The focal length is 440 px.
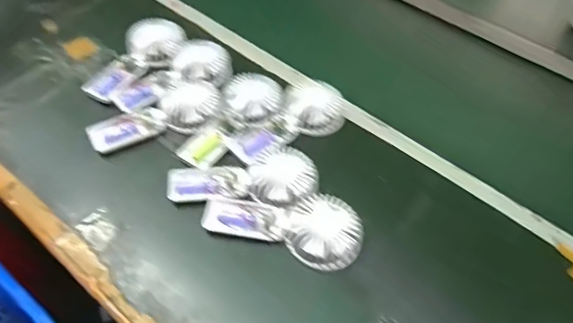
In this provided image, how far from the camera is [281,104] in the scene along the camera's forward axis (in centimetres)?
63.7

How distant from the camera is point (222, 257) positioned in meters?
0.524

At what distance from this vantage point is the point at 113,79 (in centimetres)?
66.4

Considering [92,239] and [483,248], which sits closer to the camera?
[92,239]

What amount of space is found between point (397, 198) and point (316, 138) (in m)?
0.153

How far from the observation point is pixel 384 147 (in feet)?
2.171

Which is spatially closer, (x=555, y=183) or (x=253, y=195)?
(x=253, y=195)

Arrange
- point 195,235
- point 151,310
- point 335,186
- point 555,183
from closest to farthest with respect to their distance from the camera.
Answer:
1. point 151,310
2. point 195,235
3. point 335,186
4. point 555,183

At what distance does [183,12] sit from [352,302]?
64.0 cm

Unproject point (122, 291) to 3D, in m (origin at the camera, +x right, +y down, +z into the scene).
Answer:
(-0.183, 0.145, 0.491)

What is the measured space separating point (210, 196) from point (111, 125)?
18.4cm

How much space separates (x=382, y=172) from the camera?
0.670 m

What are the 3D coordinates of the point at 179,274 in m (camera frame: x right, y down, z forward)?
(-0.123, 0.130, 0.511)

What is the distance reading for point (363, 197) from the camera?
2.225 ft

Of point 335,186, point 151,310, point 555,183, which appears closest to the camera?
point 151,310

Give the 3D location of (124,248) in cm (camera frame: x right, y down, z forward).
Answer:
(-19.3, 10.3, 52.7)

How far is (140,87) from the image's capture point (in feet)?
2.203

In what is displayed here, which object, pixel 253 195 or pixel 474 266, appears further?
pixel 474 266

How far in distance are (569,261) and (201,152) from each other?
485 mm

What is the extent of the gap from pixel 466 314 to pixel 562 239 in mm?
156

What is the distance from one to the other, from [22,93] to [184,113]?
0.257 m

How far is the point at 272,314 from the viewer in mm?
496

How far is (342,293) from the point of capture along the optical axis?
49.9 centimetres
